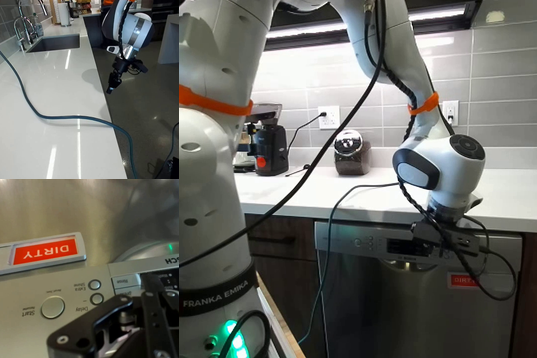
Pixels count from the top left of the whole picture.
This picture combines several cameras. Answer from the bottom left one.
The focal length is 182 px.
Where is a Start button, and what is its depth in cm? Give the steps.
Pixel: (53, 307)
Endpoints: (41, 307), (65, 307)
Apparent span = 65 − 41 = 24 px
Actual span ≈ 2.2 cm
Distance = focal length × actual span / apparent span = 182 × 2.2 / 24 = 16.7 cm
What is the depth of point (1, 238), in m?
0.262
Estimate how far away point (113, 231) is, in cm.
27.8
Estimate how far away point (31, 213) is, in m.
0.317
